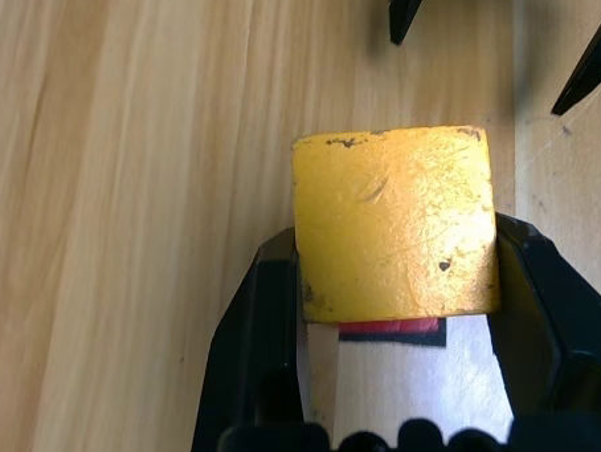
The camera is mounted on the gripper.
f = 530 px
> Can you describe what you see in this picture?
A worn yellow block is held between two black gripper jaws above a light wood-grain surface, with a small red and black patch partly visible below it.
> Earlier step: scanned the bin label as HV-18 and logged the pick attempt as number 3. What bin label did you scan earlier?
The bin label I scanned was HV-18.
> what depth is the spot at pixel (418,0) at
22.7 cm
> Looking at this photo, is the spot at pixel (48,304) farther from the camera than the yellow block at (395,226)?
Yes
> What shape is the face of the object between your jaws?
Roughly square
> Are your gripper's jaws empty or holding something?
Holding something
